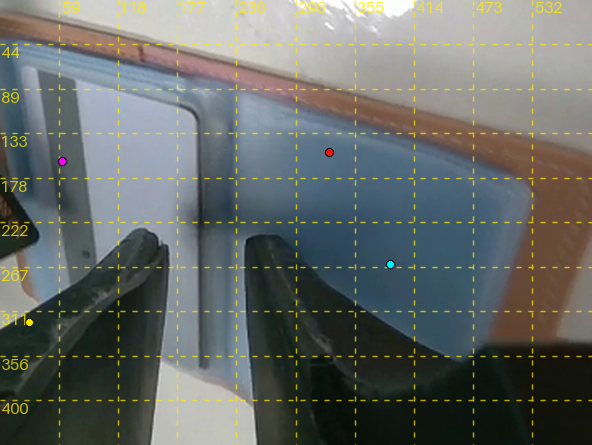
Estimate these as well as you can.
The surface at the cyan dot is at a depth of 14.0cm.
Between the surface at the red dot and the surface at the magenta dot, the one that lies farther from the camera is the surface at the magenta dot.
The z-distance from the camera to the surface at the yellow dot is 8.5cm.
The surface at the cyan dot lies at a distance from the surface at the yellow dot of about 7.9cm.
